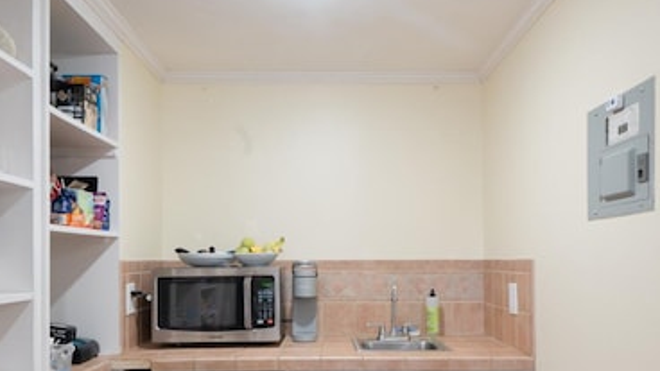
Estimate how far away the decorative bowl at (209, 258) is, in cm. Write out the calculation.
Edge pixels: (179, 258), (235, 259)
Physical span ≈ 25.0 cm
Apparent span = √((235 − 179)² + (259 − 258)²) = 56 px
Focal length ≈ 500 px
Depth = focal length × physical span / apparent span = 500 × 25.0 / 56 = 223.2 cm
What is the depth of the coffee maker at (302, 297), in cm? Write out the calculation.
Edge pixels: (304, 261), (304, 342)
Physical span ≈ 38.2 cm
Apparent span = 342 − 261 = 81 px
Depth = focal length × physical span / apparent span = 500 × 38.2 / 81 = 235.8 cm
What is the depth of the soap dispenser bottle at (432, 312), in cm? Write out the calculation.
Edge pixels: (432, 287), (432, 337)
Physical span ≈ 24.7 cm
Apparent span = 337 − 287 = 50 px
Depth = focal length × physical span / apparent span = 500 × 24.7 / 50 = 247.0 cm
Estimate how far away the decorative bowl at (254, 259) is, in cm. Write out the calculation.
Edge pixels: (235, 257), (277, 257)
Physical span ≈ 19.4 cm
Apparent span = 277 − 235 = 42 px
Depth = focal length × physical span / apparent span = 500 × 19.4 / 42 = 231.0 cm
